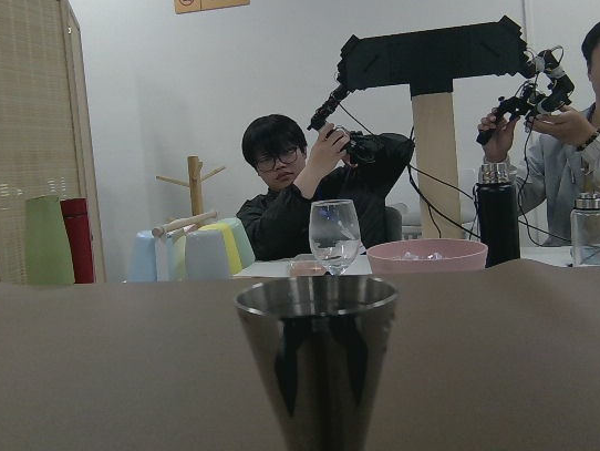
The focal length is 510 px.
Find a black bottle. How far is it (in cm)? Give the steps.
Pixel: (497, 207)
Endpoints: (479, 215), (517, 211)
Apparent size = sqrt((517 - 479)^2 + (215 - 211)^2) = 38 px
Actual size: about 7.0 cm
Depth = focal length * actual size / apparent size = 510 * 7.0 / 38 = 93.9 cm
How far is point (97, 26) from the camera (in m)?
2.77
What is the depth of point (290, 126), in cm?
163.7
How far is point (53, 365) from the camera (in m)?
0.44
